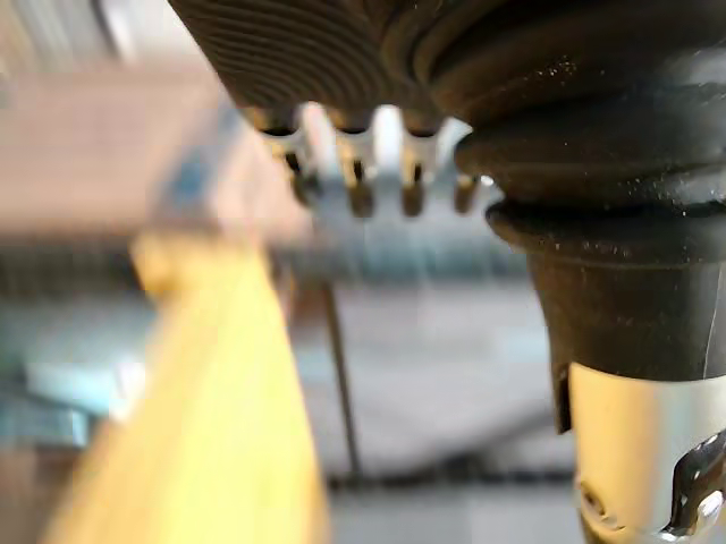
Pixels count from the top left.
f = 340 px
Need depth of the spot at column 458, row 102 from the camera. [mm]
64 mm.

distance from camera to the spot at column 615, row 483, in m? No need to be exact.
0.07 m.

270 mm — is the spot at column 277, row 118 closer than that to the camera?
Yep.

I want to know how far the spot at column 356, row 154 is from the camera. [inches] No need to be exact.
6 in.

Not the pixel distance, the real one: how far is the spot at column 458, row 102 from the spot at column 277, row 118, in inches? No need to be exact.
3 in.

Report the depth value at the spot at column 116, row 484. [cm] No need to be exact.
13 cm.

